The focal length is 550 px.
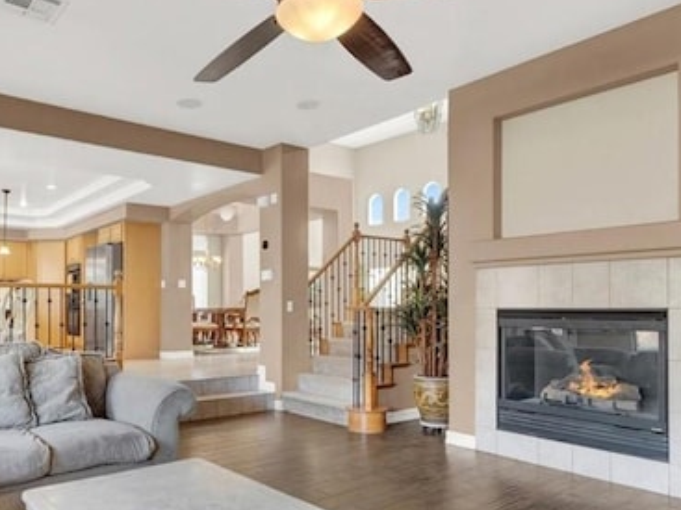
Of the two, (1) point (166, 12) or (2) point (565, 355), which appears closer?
(1) point (166, 12)

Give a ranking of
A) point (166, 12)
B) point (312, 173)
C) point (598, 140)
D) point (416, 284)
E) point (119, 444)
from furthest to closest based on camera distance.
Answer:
point (312, 173), point (416, 284), point (598, 140), point (166, 12), point (119, 444)

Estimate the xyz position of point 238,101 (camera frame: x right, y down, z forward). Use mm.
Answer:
(-938, -1364, 4954)

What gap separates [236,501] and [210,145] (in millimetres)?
4747

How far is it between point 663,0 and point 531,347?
2.42 metres

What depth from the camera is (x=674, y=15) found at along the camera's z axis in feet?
13.1

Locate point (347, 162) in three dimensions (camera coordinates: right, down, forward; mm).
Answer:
(69, -1937, 12098)

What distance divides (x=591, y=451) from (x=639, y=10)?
2930 mm

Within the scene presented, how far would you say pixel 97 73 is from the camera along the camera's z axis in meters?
4.20

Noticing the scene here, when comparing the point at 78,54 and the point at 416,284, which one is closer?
the point at 78,54

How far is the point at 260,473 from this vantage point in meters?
3.75

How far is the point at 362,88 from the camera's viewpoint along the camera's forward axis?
15.9 ft

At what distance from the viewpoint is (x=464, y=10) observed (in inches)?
148

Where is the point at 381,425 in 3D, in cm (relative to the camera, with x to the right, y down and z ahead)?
(36, 162, 521)

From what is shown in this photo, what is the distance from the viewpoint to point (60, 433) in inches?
109

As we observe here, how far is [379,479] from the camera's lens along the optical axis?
373 centimetres

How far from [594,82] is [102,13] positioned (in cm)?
335

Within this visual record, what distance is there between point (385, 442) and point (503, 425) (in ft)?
3.18

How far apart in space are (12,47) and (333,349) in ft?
16.0

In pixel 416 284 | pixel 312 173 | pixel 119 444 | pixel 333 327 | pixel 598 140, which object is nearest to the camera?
pixel 119 444

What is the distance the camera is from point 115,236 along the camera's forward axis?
28.2 ft

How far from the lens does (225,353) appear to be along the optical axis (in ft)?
31.1

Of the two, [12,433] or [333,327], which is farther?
[333,327]
